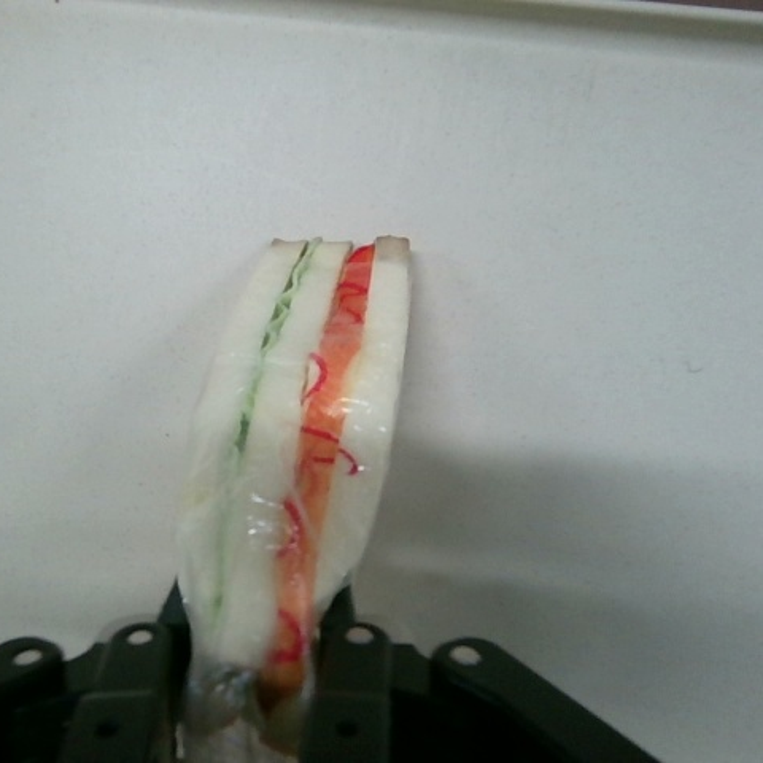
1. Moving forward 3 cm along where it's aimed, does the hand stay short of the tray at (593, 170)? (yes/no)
yes
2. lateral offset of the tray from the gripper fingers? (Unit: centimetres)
right: 10.4
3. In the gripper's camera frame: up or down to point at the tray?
up
